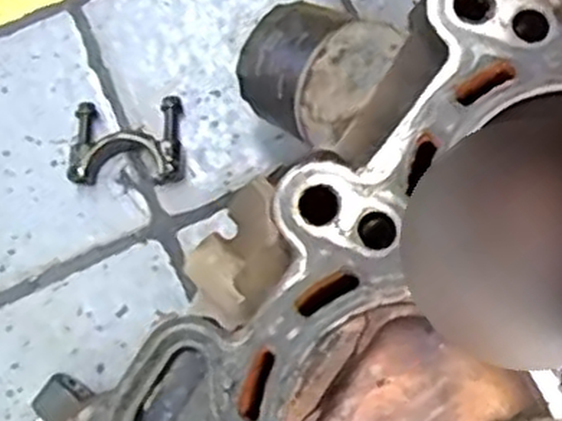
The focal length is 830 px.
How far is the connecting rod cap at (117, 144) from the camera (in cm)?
48.2
